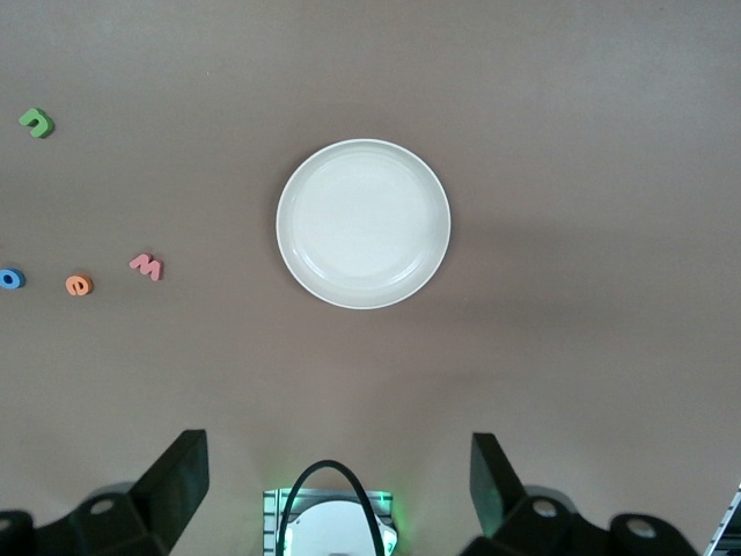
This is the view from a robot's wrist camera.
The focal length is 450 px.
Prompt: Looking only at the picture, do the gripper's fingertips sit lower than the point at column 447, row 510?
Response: no

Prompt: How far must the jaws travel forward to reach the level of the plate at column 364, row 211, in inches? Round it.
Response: 15 in

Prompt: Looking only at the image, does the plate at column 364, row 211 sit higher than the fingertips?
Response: yes

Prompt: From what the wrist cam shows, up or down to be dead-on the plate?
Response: up

